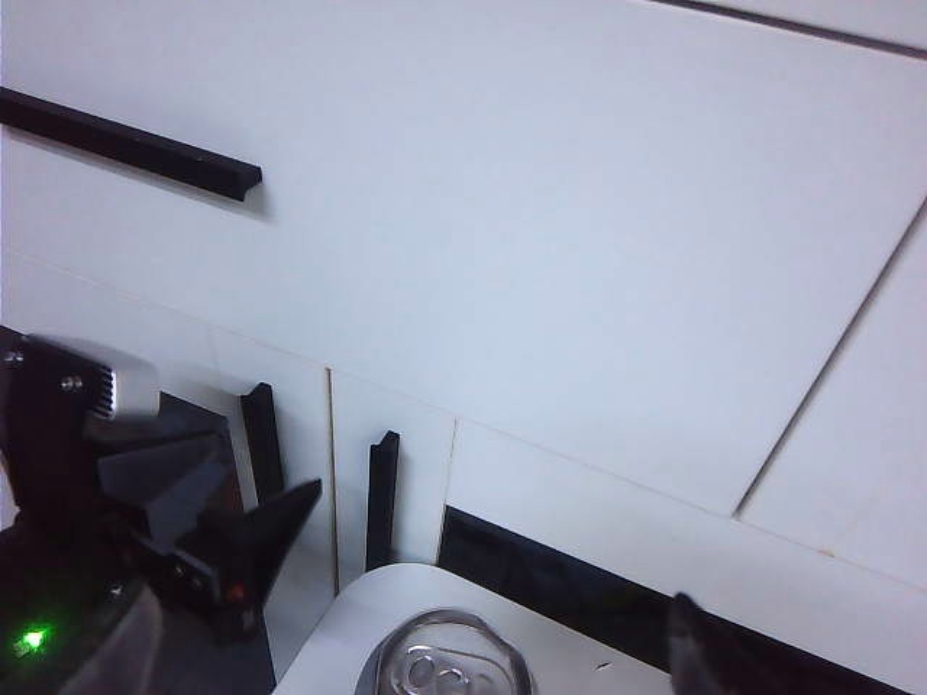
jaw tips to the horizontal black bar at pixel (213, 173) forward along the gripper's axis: 191 mm
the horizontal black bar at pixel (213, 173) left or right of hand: Left
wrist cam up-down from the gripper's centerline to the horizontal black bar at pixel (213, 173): 4 mm up
